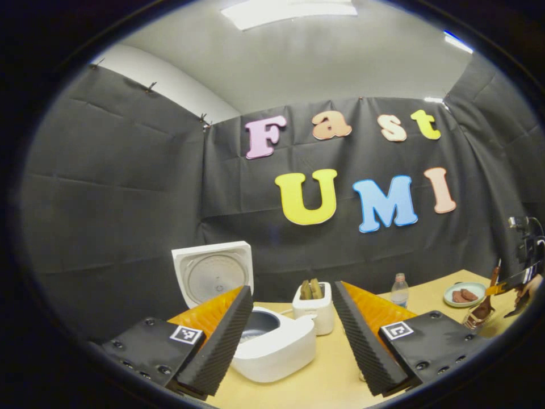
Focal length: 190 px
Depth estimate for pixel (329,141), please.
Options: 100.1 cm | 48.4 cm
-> 100.1 cm
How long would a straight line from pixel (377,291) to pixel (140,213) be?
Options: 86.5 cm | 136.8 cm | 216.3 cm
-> 136.8 cm
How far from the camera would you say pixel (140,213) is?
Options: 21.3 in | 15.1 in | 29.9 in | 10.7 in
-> 29.9 in
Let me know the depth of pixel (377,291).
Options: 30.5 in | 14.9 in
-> 30.5 in
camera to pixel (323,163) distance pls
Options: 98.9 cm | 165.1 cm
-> 98.9 cm
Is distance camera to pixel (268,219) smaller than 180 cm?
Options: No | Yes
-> Yes
